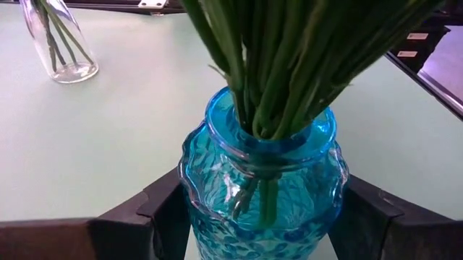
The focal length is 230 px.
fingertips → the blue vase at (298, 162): 5 cm
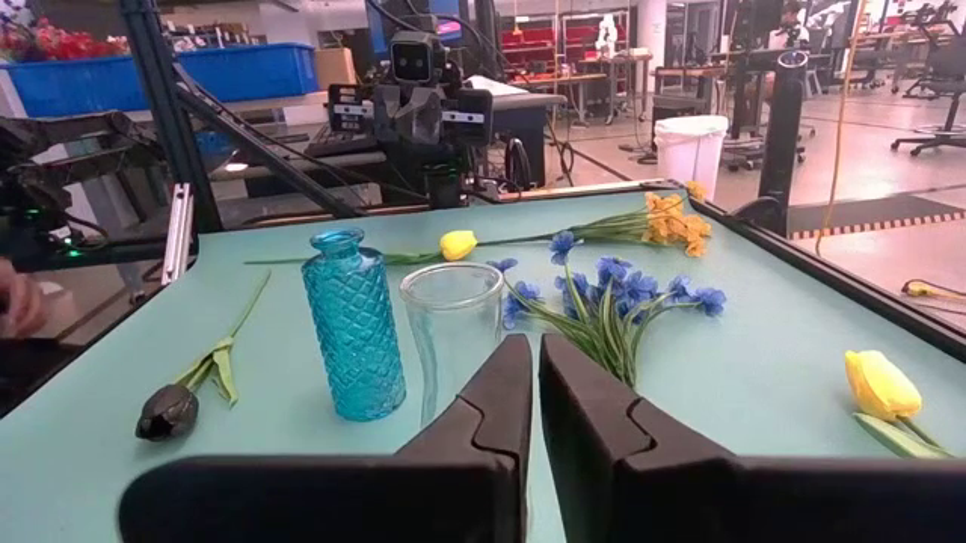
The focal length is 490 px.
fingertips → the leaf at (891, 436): 29 cm
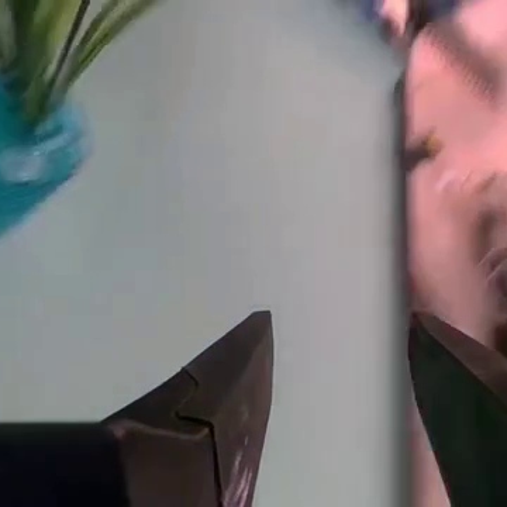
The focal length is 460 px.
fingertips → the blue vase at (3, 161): 17 cm
